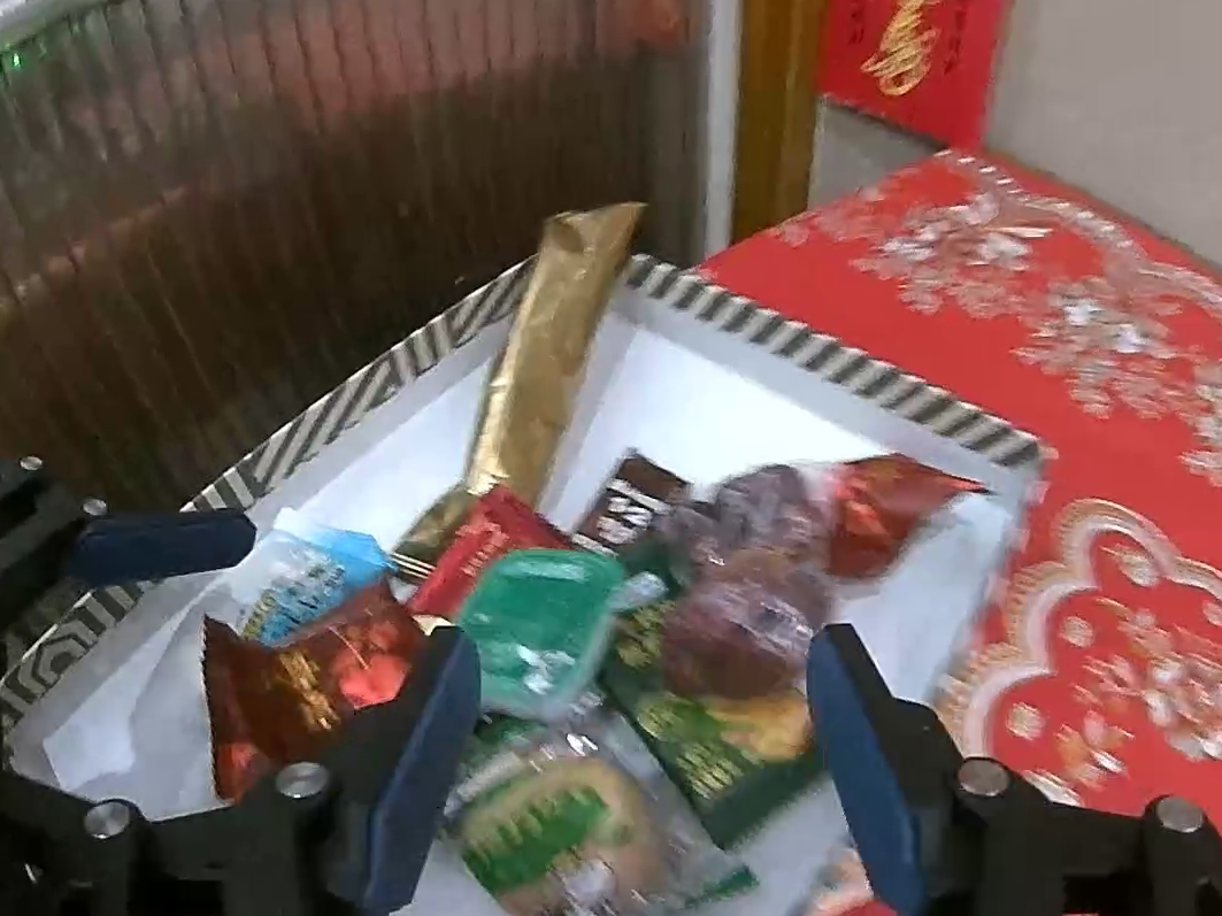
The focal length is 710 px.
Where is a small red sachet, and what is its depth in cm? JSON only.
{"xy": [482, 549], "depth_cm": 21.3}
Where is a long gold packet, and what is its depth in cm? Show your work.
Location: (551, 360)
Edges: (492, 365), (574, 402)
Apparent size = sqrt((574 - 492)^2 + (402 - 365)^2) = 90 px
Actual size: about 3.3 cm
Distance from the camera = focal length * actual size / apparent size = 710 * 3.3 / 90 = 26.0 cm
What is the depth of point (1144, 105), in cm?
37.7
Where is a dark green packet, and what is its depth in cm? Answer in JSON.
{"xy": [712, 745], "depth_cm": 18.1}
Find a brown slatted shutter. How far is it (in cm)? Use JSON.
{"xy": [240, 164], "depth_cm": 35.6}
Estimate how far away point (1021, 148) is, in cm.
48.0
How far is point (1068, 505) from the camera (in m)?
0.251
